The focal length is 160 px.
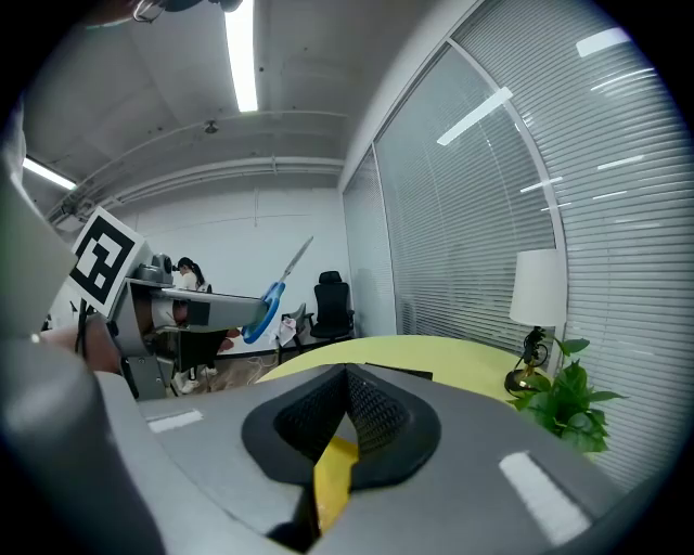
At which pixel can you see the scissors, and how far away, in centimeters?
(270, 296), 17.0 centimeters

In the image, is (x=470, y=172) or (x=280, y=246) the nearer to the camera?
(x=470, y=172)

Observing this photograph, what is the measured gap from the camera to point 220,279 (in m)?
2.08

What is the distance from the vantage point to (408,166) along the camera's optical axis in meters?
0.97

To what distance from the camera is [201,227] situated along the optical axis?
1980mm

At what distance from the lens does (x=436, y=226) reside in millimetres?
843

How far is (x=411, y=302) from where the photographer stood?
1.12 meters

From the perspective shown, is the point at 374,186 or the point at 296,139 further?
the point at 296,139

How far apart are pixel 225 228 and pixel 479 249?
2.93 meters

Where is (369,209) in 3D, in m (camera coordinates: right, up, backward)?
(0.237, 0.710, -1.605)

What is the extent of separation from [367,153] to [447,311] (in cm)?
165.8

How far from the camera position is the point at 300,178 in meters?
2.42

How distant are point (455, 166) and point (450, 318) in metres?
0.80

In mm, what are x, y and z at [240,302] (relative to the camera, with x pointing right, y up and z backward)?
(-99, -23, -137)

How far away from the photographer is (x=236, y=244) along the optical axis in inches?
84.87

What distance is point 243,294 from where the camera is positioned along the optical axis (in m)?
2.18

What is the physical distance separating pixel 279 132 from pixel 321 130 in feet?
2.08

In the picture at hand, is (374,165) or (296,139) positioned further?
(296,139)
